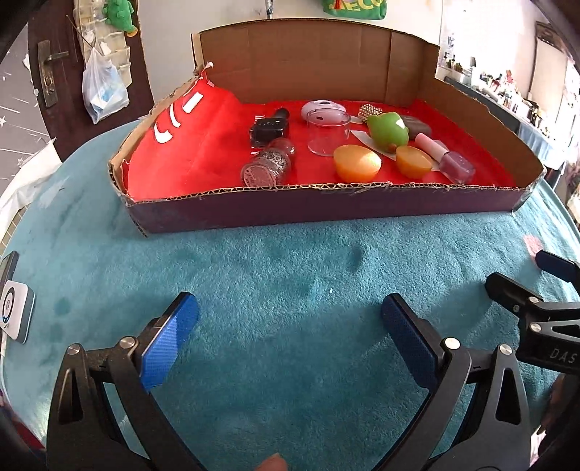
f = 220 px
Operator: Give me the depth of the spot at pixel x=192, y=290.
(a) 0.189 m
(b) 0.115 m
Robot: (b)
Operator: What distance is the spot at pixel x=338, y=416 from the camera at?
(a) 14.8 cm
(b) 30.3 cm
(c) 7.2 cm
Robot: (c)
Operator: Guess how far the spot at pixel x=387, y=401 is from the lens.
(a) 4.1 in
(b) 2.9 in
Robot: (b)
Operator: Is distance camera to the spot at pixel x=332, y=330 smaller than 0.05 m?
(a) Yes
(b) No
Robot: (b)
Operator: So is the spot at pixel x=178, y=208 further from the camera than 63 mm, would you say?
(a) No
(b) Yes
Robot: (b)
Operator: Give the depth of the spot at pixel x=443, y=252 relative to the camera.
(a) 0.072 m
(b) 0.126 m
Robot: (b)
